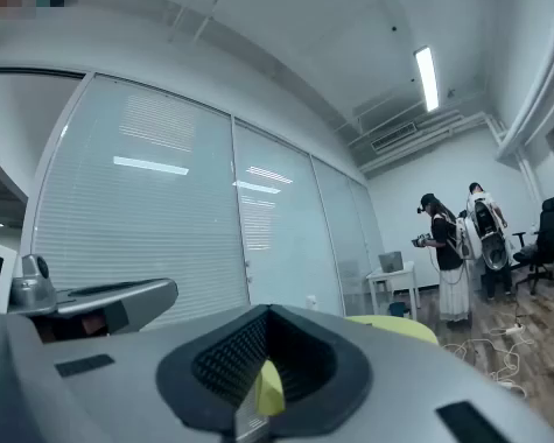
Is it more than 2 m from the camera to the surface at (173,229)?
No
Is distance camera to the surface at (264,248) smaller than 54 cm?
No
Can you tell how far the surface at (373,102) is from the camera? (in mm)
Maybe 2312 mm.
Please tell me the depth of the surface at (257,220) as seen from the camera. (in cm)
The depth is 115.8 cm.
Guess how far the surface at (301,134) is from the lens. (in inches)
Depth: 78.0 in.
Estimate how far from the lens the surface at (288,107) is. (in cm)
Close to 199.2 cm.
